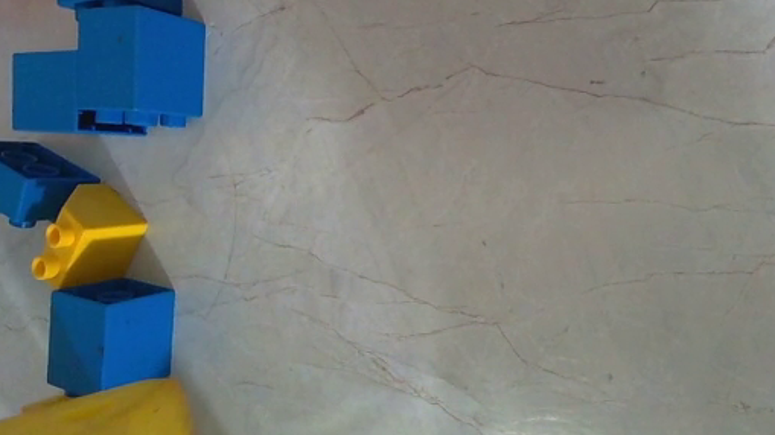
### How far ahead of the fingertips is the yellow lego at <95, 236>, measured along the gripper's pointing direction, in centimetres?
Approx. 13.6 cm

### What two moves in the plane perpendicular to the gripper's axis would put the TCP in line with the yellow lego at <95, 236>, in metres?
0.155 m to the left and 0.051 m down

